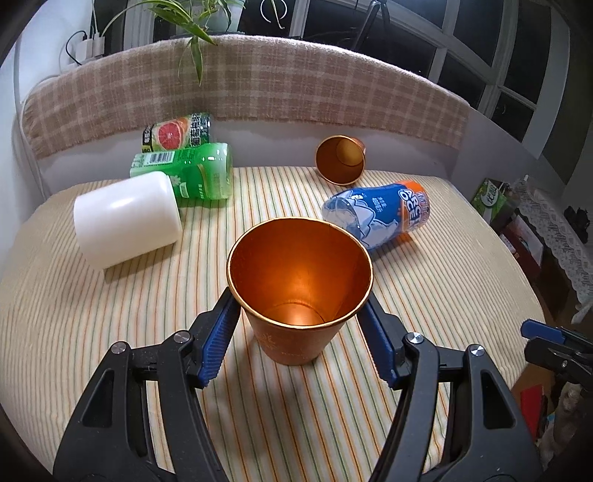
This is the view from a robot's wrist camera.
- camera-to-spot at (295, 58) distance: 0.251m
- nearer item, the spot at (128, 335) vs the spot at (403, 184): the spot at (128, 335)
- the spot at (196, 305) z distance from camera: 0.166m
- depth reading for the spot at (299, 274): 0.148m
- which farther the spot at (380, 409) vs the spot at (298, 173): the spot at (298, 173)
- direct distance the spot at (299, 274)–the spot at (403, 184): 0.171m
